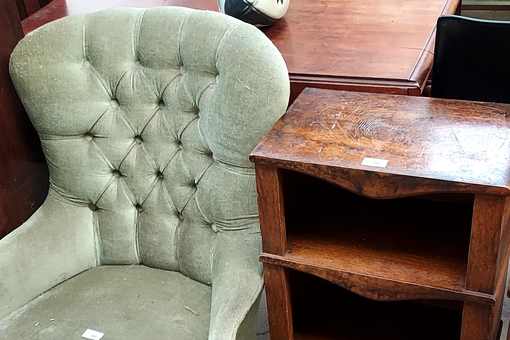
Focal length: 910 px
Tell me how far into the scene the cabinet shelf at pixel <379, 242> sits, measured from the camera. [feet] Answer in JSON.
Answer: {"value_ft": 5.1}
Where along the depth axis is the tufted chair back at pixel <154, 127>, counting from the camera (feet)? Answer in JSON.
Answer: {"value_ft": 5.7}
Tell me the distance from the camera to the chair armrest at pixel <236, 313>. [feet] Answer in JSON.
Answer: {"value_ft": 5.1}
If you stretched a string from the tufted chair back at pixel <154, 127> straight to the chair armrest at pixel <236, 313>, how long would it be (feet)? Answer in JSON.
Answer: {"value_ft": 1.4}
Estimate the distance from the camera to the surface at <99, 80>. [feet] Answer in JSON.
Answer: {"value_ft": 5.8}
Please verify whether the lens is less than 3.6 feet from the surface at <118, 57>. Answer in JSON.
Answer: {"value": false}
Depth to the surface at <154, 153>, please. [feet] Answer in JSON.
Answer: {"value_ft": 5.8}
